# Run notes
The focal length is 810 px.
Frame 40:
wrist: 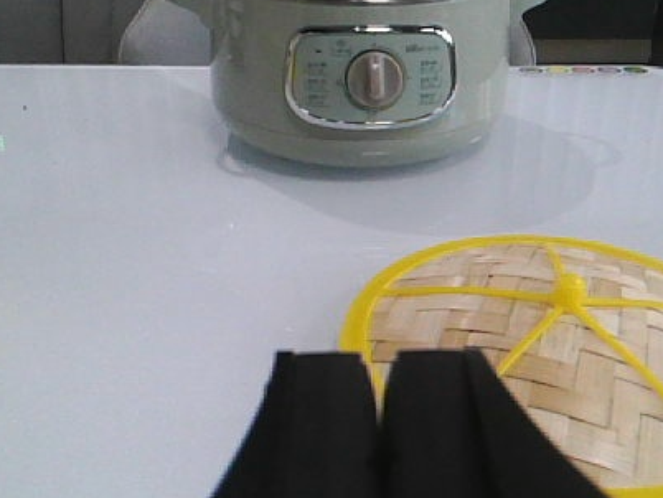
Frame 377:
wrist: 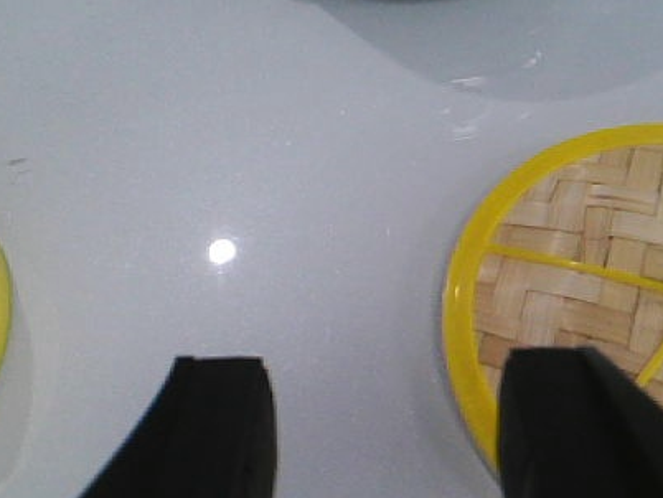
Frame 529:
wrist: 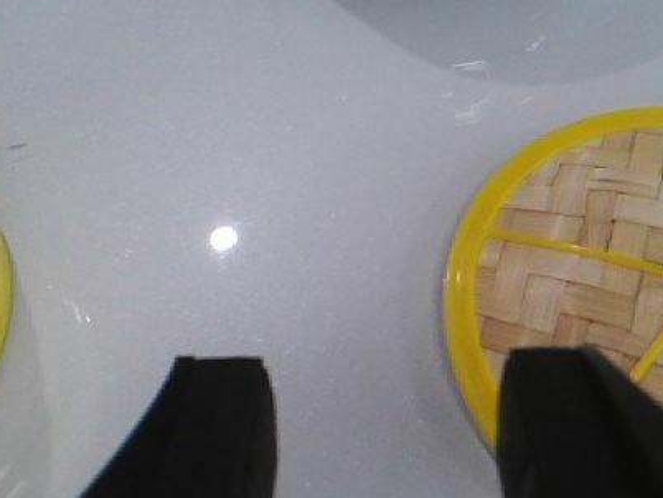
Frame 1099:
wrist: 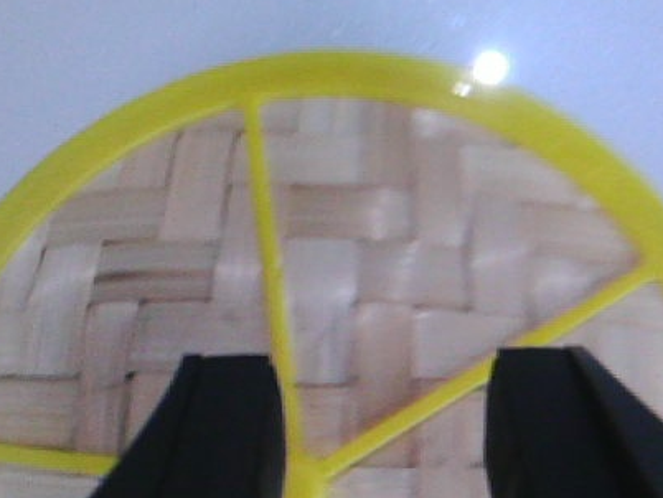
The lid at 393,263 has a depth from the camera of 18.8 centimeters.
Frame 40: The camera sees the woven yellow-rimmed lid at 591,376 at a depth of 35.6 centimeters.
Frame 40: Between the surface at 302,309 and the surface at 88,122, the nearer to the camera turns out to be the surface at 302,309.
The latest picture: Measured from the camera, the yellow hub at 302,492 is 17.9 centimeters away.
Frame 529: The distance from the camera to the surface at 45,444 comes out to 39.8 centimeters.
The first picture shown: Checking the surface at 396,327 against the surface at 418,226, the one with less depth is the surface at 396,327.
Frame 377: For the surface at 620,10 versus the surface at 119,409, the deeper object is the surface at 620,10.
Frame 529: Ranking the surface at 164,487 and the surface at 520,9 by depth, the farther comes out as the surface at 520,9.
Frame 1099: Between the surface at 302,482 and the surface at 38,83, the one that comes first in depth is the surface at 302,482.
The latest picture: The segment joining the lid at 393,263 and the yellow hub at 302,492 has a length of 5.3 centimeters.
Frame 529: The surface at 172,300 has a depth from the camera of 42.3 centimeters.
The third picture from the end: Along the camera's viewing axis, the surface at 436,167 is 44.6 centimeters out.
